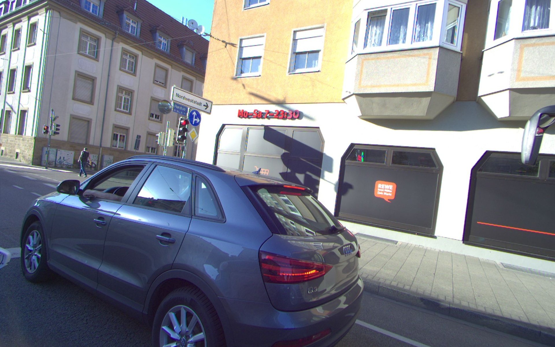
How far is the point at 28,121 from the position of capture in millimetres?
21756

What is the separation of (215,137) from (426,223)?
862 centimetres

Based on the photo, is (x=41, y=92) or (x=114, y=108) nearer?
(x=41, y=92)

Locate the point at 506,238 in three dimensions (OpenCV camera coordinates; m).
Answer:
(5.85, 1.41, 7.34)

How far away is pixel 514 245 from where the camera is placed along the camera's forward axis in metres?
7.26

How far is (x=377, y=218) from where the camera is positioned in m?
8.91

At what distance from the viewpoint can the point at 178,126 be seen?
1242 inches

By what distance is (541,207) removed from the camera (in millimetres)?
7018

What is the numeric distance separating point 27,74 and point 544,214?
105 feet

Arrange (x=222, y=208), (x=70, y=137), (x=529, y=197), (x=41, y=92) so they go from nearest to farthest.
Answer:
(x=222, y=208) < (x=529, y=197) < (x=41, y=92) < (x=70, y=137)

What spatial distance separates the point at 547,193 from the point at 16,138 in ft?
104

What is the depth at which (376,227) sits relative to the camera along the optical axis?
8.80 m

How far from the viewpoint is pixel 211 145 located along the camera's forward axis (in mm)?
12399

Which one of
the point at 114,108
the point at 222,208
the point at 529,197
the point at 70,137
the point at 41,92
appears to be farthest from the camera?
the point at 114,108

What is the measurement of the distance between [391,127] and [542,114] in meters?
6.24

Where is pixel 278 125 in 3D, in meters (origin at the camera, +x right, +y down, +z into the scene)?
(-0.01, -2.01, 10.73)

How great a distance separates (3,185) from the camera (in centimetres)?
1027

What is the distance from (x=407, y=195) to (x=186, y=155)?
1113 inches

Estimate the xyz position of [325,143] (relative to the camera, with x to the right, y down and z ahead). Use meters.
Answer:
(1.58, -1.24, 9.75)

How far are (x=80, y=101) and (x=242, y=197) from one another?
27031mm

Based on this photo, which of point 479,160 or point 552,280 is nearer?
point 552,280

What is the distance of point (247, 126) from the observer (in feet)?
37.7

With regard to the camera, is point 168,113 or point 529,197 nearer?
point 529,197
